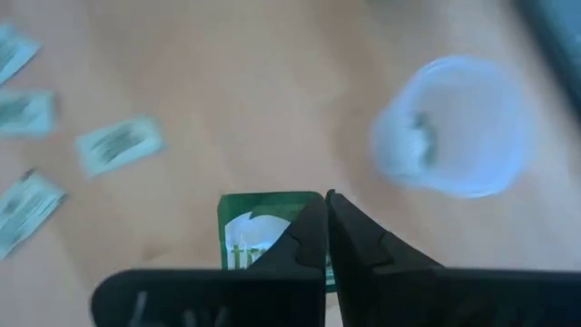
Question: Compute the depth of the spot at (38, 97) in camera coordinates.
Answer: Roughly 23.7 centimetres

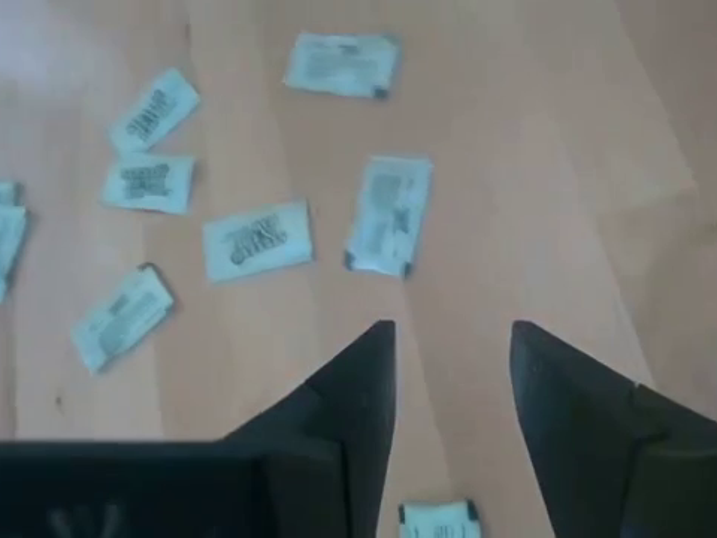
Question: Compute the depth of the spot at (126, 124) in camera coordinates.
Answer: Roughly 31.8 centimetres

